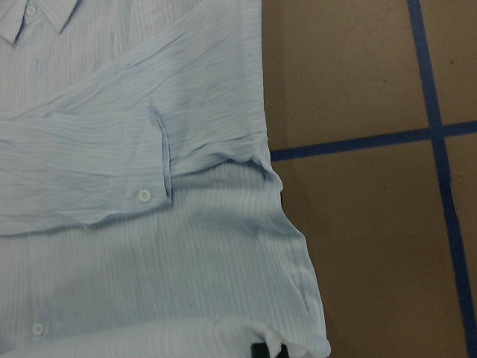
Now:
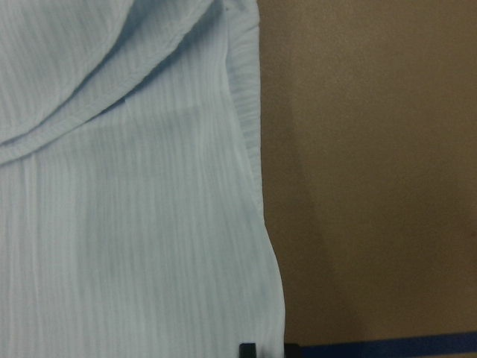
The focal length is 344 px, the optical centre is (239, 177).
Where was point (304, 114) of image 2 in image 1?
[289, 24]
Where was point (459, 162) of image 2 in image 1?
[377, 42]
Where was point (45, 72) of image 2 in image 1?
[148, 15]
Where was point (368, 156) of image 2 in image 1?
[325, 44]
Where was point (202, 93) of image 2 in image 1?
[232, 16]
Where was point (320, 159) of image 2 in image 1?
[297, 48]
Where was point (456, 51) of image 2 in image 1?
out of view
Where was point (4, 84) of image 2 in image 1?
[127, 24]
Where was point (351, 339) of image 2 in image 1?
[312, 143]
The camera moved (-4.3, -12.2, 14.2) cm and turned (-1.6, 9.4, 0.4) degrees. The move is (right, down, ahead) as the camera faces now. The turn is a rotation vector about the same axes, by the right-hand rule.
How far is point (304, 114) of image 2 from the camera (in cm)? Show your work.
Same point in image 1: (289, 24)
Lens distortion: small
With the camera's turn undone = (289, 24) rotated by (1.6, -9.4, -0.4) degrees = (231, 14)
Disparity in y = 14 - 114 = -100 px
Pixels from centre = 14 - 177 = -163 px
Depth = (focal length * move down - pixels from centre * move ahead) / disparity = (344 * (-12.2) - (-163) * 14.2) / (-100) = (-4196.8 - (-2314.6)) / (-100) = -1882.2 / (-100) = 18.8 cm
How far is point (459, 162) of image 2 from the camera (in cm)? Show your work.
Same point in image 1: (377, 42)
Lens distortion: small
With the camera's turn undone = (377, 42) rotated by (1.6, -9.4, -0.4) degrees = (315, 37)
Disparity in x = 315 - 459 = -144 px
Pixels from centre = 315 - 239 = 76 px
Depth = (focal length * move right - pixels from centre * move ahead) / disparity = (344 * (-4.3) - 76 * 14.2) / (-144) = (-1479.2 - 1079.2) / (-144) = -2558.4 / (-144) = 17.8 cm
